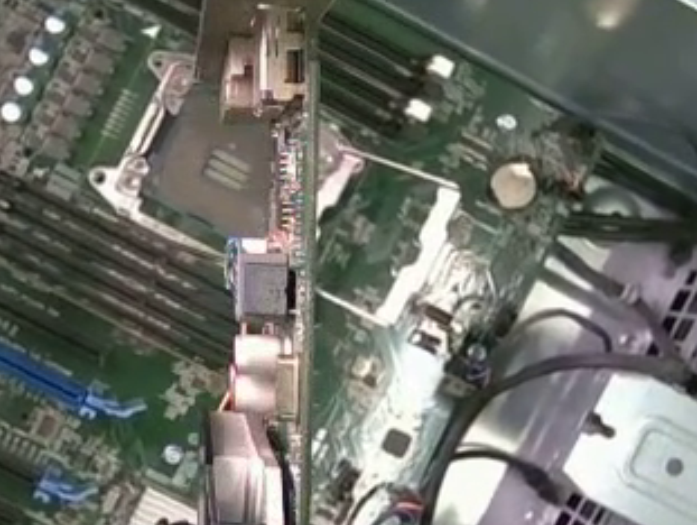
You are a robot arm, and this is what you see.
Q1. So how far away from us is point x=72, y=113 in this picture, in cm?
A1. Estimated at 36.3 centimetres.

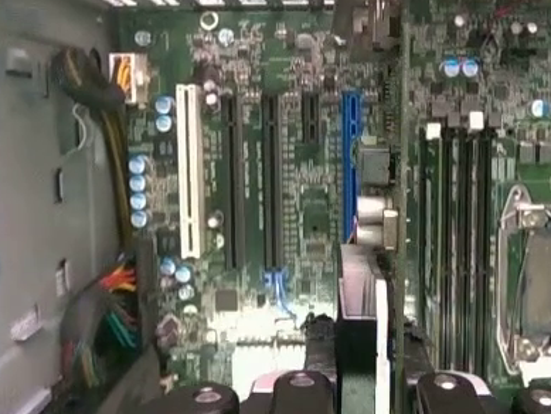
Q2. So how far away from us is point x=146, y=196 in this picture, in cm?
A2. Estimated at 29.6 centimetres.

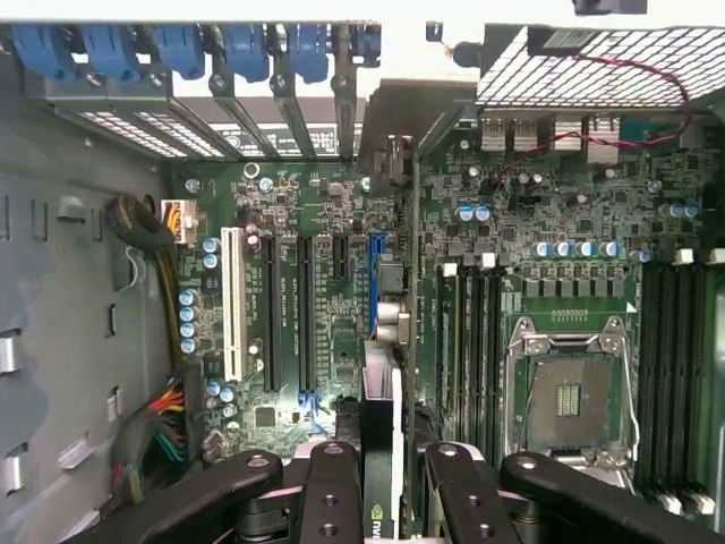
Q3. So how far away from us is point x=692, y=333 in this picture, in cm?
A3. Estimated at 26.7 centimetres.

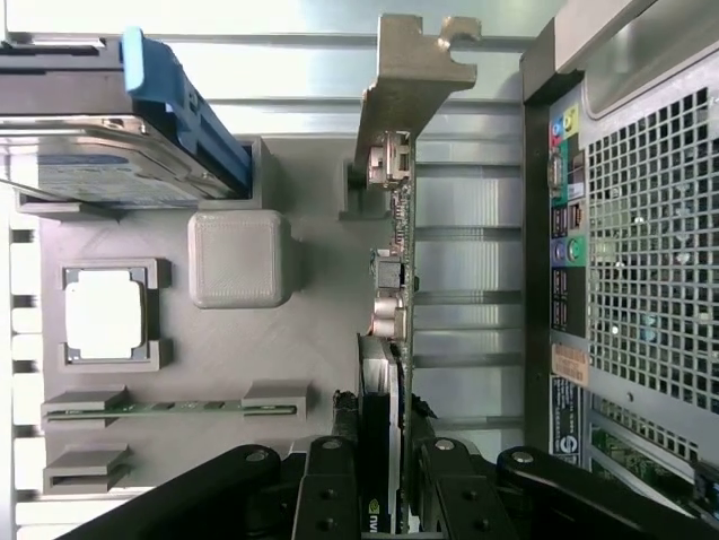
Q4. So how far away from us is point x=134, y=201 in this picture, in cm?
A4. Estimated at 23.8 centimetres.

